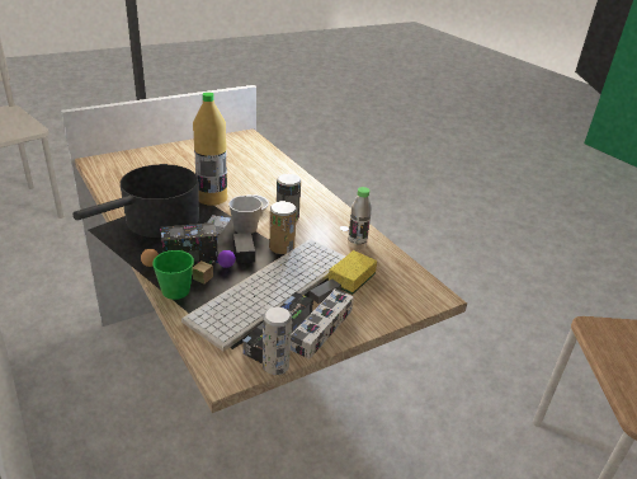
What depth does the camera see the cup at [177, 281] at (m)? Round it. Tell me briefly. Depth: 1.2 m.
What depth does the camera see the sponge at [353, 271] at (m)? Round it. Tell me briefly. Depth: 1.4 m.
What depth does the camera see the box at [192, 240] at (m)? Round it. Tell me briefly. Depth: 1.4 m.
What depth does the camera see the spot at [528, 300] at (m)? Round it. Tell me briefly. Depth: 2.5 m.
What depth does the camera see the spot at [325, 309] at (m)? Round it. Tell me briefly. Depth: 1.2 m.
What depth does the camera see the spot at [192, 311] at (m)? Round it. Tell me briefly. Depth: 1.2 m.
